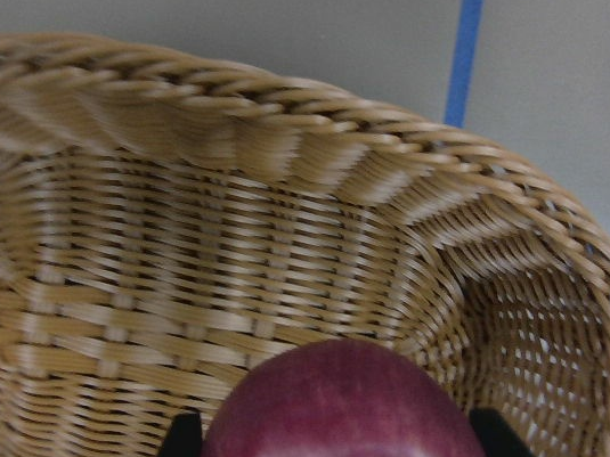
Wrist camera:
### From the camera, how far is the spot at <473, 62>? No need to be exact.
approx. 25 centimetres

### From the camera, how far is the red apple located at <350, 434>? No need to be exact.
approx. 12 centimetres

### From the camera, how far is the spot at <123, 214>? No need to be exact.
approx. 23 centimetres

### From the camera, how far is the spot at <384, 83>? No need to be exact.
approx. 25 centimetres

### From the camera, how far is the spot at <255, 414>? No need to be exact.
approx. 13 centimetres

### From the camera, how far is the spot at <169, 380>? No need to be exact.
approx. 25 centimetres

